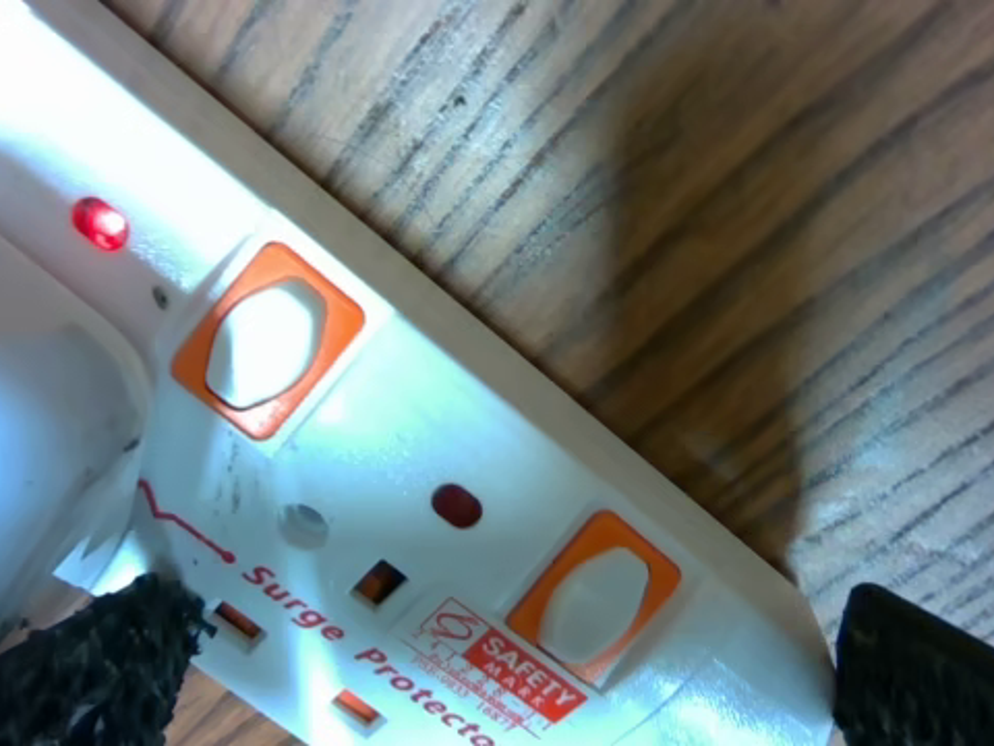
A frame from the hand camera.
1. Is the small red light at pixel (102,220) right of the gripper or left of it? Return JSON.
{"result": "left"}
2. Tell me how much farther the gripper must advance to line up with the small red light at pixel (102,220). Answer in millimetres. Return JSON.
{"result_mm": 7}
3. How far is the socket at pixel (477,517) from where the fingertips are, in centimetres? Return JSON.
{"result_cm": 2}
